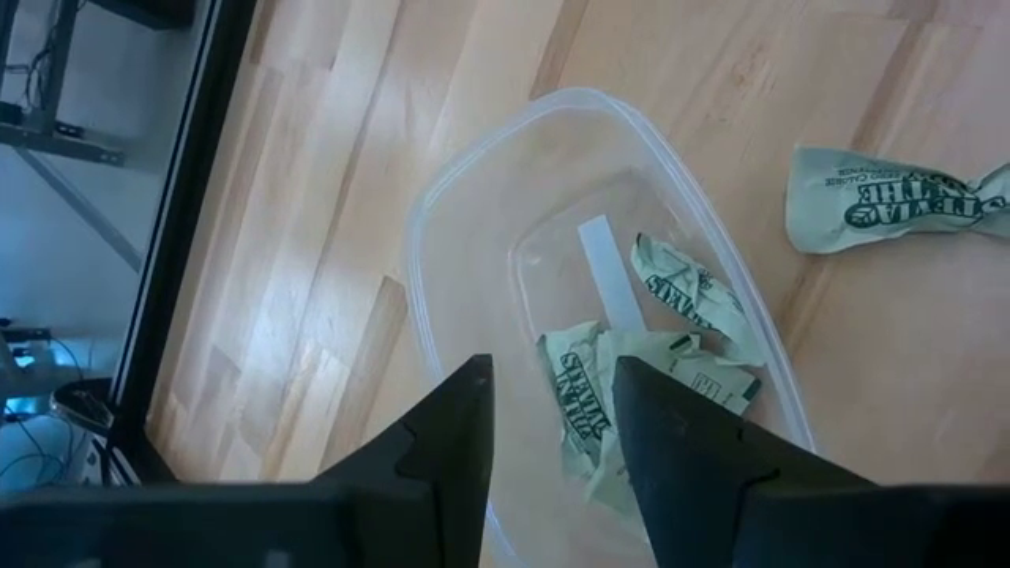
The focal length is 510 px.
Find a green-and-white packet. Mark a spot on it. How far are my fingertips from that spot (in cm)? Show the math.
Where the fingertips would meet: at (557, 378), depth: about 11.0 cm
Green-and-white packet: at (679, 281), depth: about 14.7 cm
Ahead = object depth - fingertip depth = 14.7 - 11.0 = 3.7 cm
Right of the fingertips: about 3.9 cm
Down from the fingertips: about -2.1 cm
Distance = sqrt(ahead^2 + right^2 + down^2) = sqrt(3.7^2 + 3.9^2 + (-2.1)^2) = 5.8 cm
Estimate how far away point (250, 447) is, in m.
0.297
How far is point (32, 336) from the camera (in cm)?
267.9
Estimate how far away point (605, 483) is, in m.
0.166
